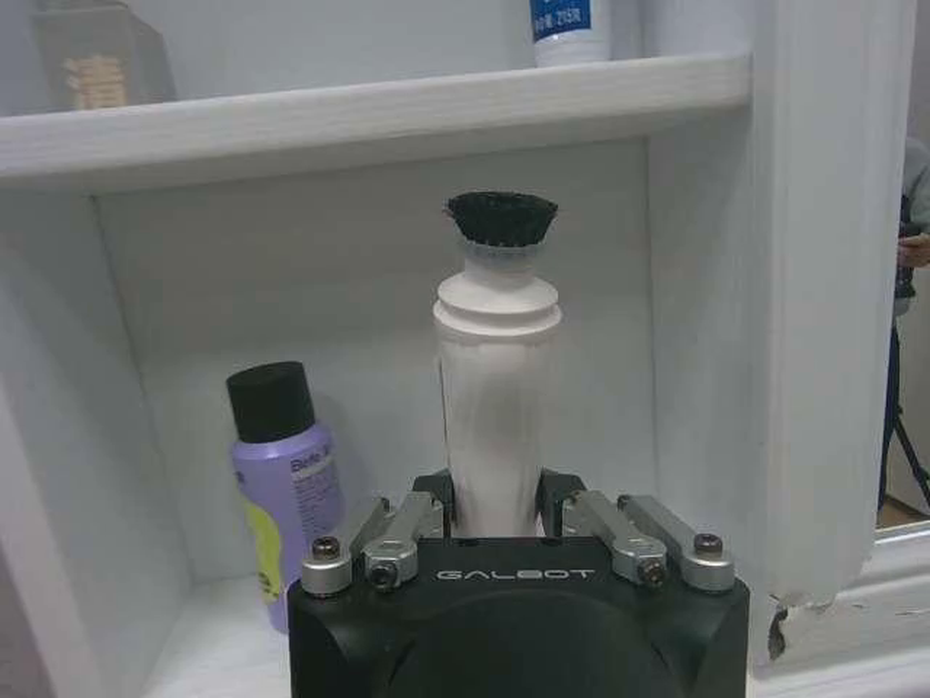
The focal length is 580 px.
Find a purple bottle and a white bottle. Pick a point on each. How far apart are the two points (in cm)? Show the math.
Purple bottle: pixel (282, 451), depth ≈ 24.5 cm
White bottle: pixel (573, 32), depth ≈ 25.2 cm
Offset in the image plane ≈ 22.2 cm
Depth offset = 25.2 − 24.5 = 0.7 cm
Straight-line distance = √(offset in the image plane² + depth offset²) = √(22.2² + 0.7²) = 22.2 cm
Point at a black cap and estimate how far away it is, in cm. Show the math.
Position in the image: (269, 396)
Edges: (233, 411), (309, 393)
Size in the image = √((309 − 233)² + (411 − 393)²) = 78 px
Real size ≈ 3.3 cm
Depth = focal length × real size / size in the image = 580 × 3.3 / 78 = 24.5 cm
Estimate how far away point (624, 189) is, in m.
0.29
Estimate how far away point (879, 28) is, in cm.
17.7
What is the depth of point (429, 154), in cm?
24.8
